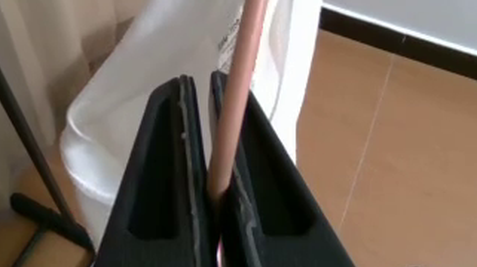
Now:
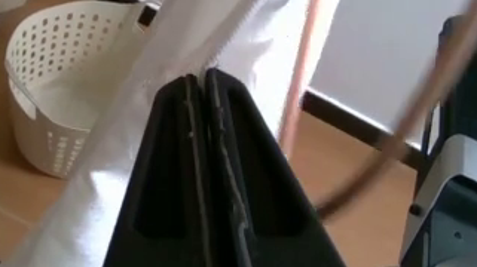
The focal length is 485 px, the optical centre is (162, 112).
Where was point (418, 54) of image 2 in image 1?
out of view
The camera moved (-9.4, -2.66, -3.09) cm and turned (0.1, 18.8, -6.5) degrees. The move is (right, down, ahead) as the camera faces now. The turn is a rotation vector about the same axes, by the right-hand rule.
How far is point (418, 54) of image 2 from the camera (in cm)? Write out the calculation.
Match in image 1: out of view, so can't triangulate
Depth: about 143.3 cm
